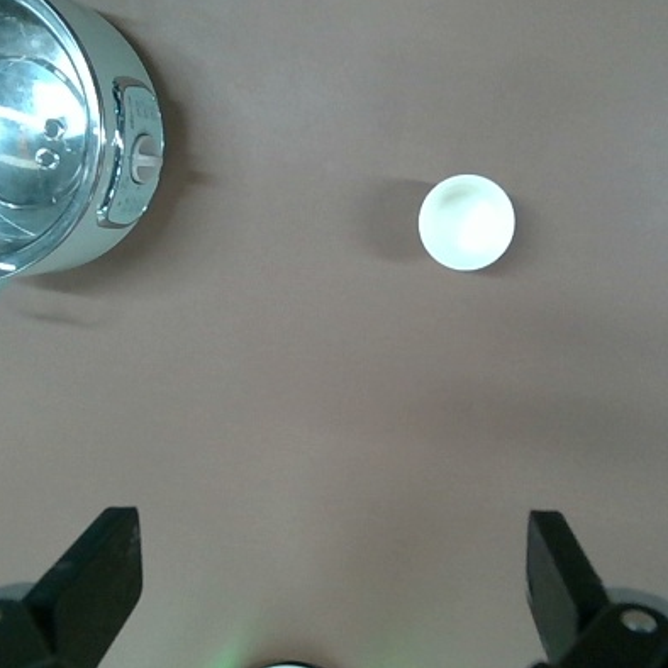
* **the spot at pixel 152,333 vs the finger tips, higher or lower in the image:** higher
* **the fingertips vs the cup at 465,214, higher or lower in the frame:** lower
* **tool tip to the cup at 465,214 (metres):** 0.421
